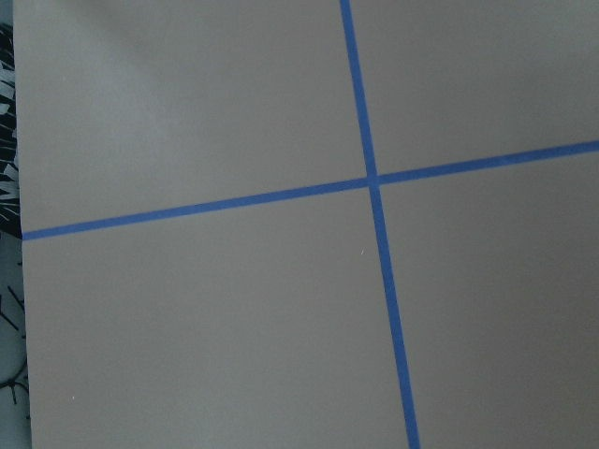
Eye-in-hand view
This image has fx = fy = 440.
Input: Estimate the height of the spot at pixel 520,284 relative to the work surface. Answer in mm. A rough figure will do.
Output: About 0 mm
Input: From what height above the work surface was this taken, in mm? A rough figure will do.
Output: About 416 mm
